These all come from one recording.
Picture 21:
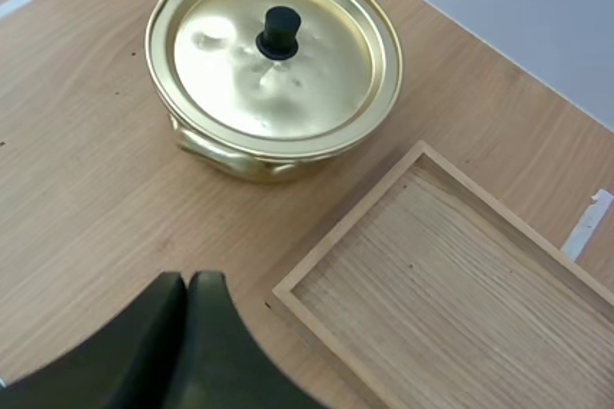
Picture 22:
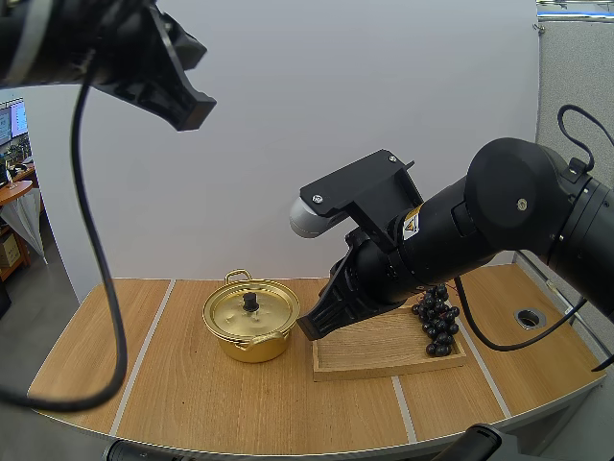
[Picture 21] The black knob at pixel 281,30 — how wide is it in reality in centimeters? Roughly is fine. 2 cm
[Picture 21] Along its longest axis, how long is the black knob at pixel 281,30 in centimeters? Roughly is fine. 3 cm
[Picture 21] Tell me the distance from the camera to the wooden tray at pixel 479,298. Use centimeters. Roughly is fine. 36 cm
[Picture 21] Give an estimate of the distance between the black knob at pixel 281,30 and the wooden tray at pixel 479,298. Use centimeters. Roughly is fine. 21 cm
